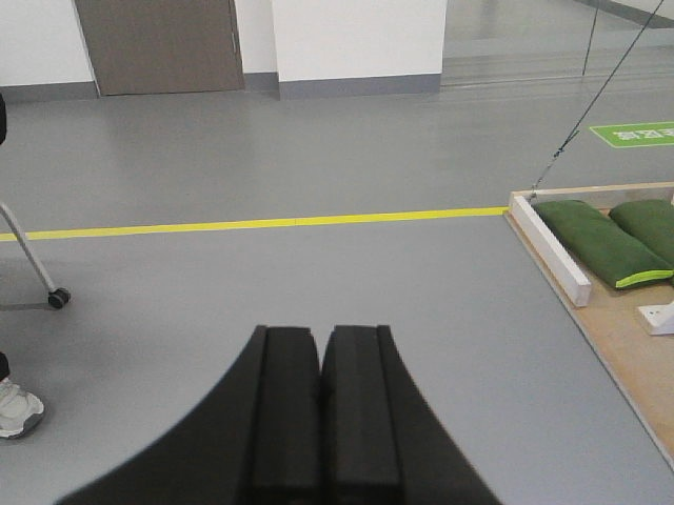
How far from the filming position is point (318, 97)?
3.16 m

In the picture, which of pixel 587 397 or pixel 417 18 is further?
pixel 417 18

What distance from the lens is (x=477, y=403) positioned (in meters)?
1.18

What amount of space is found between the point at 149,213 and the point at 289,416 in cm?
205.8

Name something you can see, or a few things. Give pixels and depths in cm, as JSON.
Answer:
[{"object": "shoe", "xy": [16, 408], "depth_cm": 115.1}, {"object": "wheeled leg", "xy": [42, 278], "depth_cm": 153.6}]

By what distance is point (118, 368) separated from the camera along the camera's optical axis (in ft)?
4.42

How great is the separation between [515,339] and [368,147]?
134.0 centimetres

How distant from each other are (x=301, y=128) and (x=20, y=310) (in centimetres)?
159.6

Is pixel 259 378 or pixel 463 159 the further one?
pixel 463 159

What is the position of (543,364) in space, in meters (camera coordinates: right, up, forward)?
(0.531, -0.329, 1.270)

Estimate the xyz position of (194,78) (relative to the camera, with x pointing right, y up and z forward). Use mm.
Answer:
(-831, 965, 3349)

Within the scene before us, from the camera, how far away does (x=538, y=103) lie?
2.84m

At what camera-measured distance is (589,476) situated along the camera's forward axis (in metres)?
1.02

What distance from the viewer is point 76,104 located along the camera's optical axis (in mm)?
3301

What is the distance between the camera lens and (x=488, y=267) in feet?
5.28

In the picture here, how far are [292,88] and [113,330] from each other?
6.712 ft

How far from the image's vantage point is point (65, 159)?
100.36 inches

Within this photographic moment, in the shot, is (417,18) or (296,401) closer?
(296,401)
